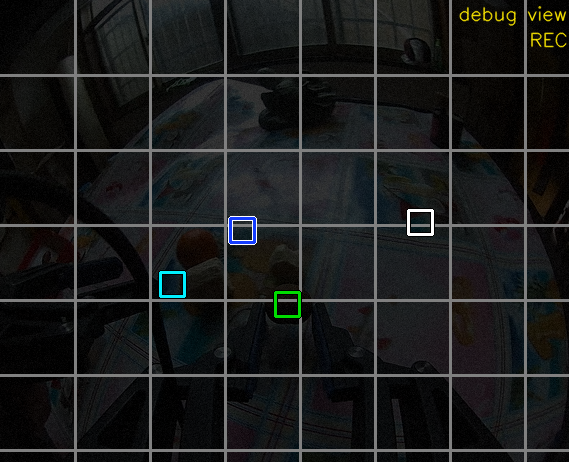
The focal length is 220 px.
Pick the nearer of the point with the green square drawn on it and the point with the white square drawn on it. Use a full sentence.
From the camera's viewpoint, the closer of the point with the green square drawn on it and the point with the white square drawn on it is the point with the green square drawn on it.
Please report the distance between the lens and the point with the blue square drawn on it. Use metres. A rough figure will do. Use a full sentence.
Judging by eye, the point with the blue square drawn on it is 0.20 m from the camera.
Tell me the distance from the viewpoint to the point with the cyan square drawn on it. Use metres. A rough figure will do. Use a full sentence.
In this image, the depth of the point with the cyan square drawn on it is roughly 0.17 m.
